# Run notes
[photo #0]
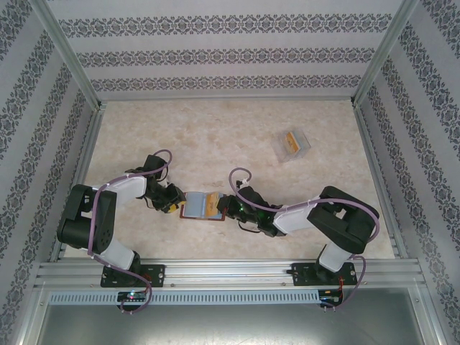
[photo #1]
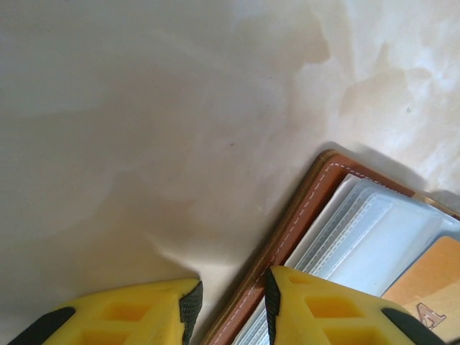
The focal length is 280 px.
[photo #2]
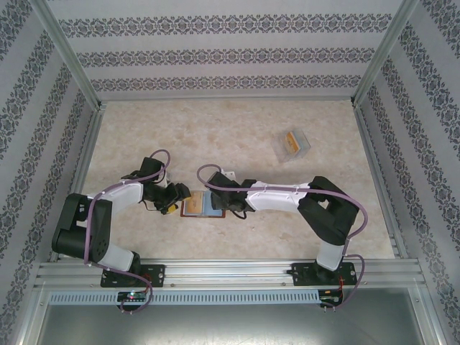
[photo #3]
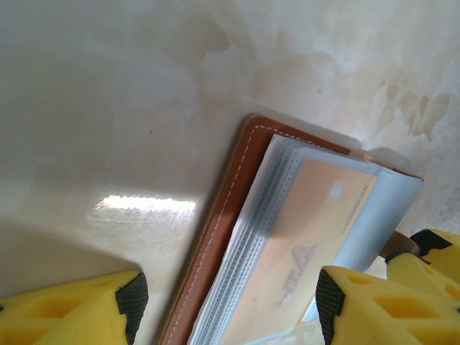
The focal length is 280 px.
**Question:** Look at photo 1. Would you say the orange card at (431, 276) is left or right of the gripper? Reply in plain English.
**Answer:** My answer: right.

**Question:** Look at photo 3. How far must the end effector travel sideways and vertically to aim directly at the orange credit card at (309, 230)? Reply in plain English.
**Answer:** Approximately 3.2 cm right and 0.3 cm up.

